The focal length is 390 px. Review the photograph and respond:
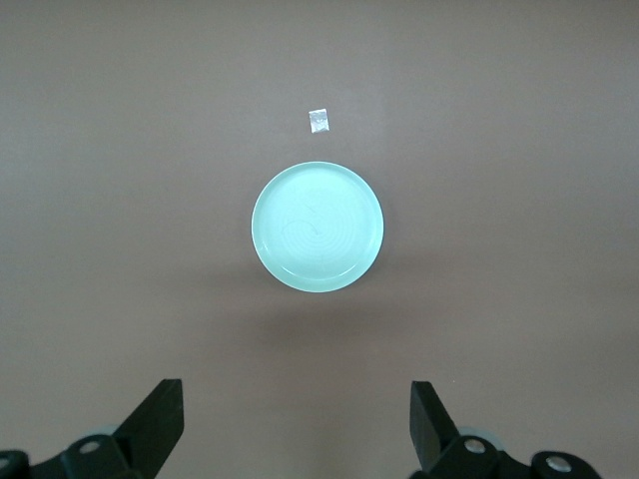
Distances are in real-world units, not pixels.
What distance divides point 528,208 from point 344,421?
0.42 m

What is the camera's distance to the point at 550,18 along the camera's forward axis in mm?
515

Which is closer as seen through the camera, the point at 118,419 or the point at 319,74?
the point at 319,74

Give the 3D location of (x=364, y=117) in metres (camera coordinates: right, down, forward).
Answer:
(0.059, -0.175, 0.535)

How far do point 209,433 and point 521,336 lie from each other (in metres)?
0.51

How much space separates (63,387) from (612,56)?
93.3cm

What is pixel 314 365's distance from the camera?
591mm

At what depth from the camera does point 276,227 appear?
0.56 metres

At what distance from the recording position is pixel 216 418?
60.5cm

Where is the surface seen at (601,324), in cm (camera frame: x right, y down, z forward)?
(42.4, 12.3, 58.2)

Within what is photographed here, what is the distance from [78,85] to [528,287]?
0.70 metres

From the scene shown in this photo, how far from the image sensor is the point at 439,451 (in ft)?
0.37

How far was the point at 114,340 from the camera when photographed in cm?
58.4

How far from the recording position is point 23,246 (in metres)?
0.56

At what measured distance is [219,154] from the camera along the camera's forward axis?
0.54 meters

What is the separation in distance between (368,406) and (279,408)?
0.14m

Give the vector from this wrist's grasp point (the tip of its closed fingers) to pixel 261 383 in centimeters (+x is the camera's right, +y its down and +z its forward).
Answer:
(-8.5, 15.4, 43.1)

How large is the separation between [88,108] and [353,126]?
369 millimetres

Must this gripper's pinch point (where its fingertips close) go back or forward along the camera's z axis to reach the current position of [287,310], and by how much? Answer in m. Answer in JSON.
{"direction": "forward", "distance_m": 0.414}

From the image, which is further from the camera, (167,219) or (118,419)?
(118,419)

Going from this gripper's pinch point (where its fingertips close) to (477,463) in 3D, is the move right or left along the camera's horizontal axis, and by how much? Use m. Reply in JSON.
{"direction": "right", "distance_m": 0.050}

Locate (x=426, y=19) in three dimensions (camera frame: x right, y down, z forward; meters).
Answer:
(0.140, -0.301, 0.515)

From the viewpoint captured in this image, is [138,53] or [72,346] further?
[72,346]

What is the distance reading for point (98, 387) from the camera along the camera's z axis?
1.956 ft

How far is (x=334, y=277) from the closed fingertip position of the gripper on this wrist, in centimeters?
40.0
